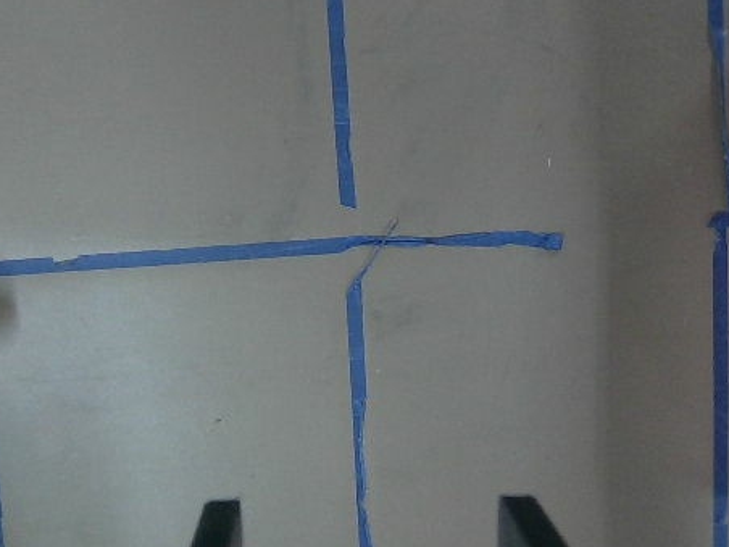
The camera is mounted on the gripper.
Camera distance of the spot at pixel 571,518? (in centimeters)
50.2 cm

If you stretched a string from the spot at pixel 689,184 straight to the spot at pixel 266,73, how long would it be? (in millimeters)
274 mm

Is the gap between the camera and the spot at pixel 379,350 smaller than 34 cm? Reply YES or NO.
NO

